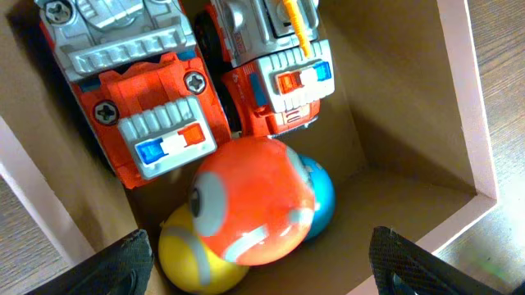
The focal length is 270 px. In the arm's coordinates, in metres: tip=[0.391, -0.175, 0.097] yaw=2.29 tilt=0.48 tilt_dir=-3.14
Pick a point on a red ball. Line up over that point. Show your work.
Red ball: pixel (252, 201)
Going straight down, the gripper lands at: (249, 227)
Offset right in the picture ≈ 0.001 m
Offset up in the picture ≈ 0.010 m
Picture right, in the arm's axes = (cos(yaw), sin(yaw)) = (cos(2.29), sin(2.29)) = (-0.659, 0.752)
Picture up, in the arm's axes = (-sin(yaw), cos(yaw)) = (-0.752, -0.659)
Move = offset right · picture right + offset up · picture up = 0.001 · (-0.659, 0.752) + 0.010 · (-0.752, -0.659) = (-0.008, -0.006) m
Goal = tip + move = (0.391, -0.175) + (-0.008, -0.006) = (0.383, -0.181) m
Distance to move = √((-0.008)² + (-0.006)²) = 0.010 m
Already lined up (within 0.02 m)? 0.010 < 0.02, so yes
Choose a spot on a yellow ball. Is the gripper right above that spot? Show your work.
Yellow ball: pixel (199, 273)
Going straight down, the gripper lands at: (249, 227)
Offset right in the picture ≈ -0.016 m
Offset up in the picture ≈ -0.043 m
Picture right, in the arm's axes = (cos(yaw), sin(yaw)) = (cos(2.29), sin(2.29)) = (-0.659, 0.752)
Picture up, in the arm's axes = (-sin(yaw), cos(yaw)) = (-0.752, -0.659)
Move = offset right · picture right + offset up · picture up = -0.016 · (-0.659, 0.752) + (-0.043) · (-0.752, -0.659) = (0.043, 0.016) m
Goal = tip + move = (0.391, -0.175) + (0.043, 0.016) = (0.434, -0.159) m
Distance to move = √(0.043² + 0.016²) = 0.046 m
Lined up (within 0.02 m)? 0.046 ≥ 0.02, so no
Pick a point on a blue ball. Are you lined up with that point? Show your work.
Blue ball: pixel (320, 179)
Going straight down, the gripper lands at: (249, 227)
Offset right in the picture ≈ 0.059 m
Offset up in the picture ≈ 0.007 m
Picture right, in the arm's axes = (cos(yaw), sin(yaw)) = (cos(2.29), sin(2.29)) = (-0.659, 0.752)
Picture up, in the arm's axes = (-sin(yaw), cos(yaw)) = (-0.752, -0.659)
Move = offset right · picture right + offset up · picture up = 0.059 · (-0.659, 0.752) + 0.007 · (-0.752, -0.659) = (-0.044, 0.040) m
Goal = tip + move = (0.391, -0.175) + (-0.044, 0.040) = (0.347, -0.135) m
Distance to move = √((-0.044)² + 0.040²) = 0.059 m
Lined up (within 0.02 m)? 0.059 ≥ 0.02, so no
